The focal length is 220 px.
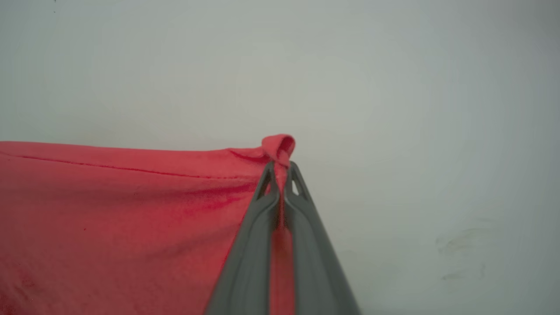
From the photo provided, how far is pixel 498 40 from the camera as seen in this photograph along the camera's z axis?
0.974ft

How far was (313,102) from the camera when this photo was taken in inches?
11.99

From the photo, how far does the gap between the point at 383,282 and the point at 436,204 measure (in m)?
0.197

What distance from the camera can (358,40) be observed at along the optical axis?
28.9 cm

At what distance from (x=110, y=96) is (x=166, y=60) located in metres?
0.108

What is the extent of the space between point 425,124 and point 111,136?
48.6 centimetres

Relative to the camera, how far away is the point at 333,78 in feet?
0.965

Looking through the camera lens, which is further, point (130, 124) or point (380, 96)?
point (130, 124)

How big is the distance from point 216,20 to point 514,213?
57.7 cm

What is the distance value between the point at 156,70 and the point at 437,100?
15.94 inches

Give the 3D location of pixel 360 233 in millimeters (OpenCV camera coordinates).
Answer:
(147, 140, 379)

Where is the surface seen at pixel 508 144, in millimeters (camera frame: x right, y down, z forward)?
(348, -16, 306)

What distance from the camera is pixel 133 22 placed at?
1.029 ft

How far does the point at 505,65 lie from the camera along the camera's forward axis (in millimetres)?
302

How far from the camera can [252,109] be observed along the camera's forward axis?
12.32 inches

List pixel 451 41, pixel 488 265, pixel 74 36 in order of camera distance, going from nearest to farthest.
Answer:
1. pixel 451 41
2. pixel 74 36
3. pixel 488 265

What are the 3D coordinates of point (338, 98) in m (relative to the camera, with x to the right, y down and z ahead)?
(0.085, -0.080, 0.301)

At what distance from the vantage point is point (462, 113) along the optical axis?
29.6cm

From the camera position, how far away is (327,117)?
31.0 centimetres

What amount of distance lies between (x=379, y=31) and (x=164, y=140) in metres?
0.356

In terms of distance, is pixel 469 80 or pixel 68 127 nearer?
pixel 469 80

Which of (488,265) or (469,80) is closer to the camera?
(469,80)

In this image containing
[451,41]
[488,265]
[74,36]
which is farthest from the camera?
[488,265]
